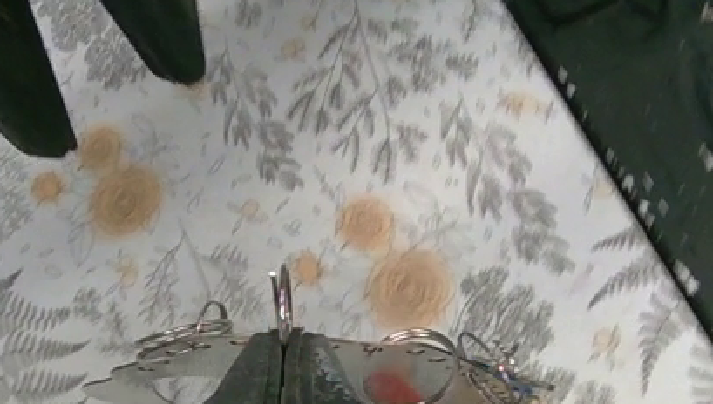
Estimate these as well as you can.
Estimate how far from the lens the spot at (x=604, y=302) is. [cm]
34.4 cm.
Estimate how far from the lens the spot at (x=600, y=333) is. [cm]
33.9 cm.
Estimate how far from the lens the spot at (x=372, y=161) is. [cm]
39.8 cm.
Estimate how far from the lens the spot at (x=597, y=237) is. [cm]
35.7 cm.
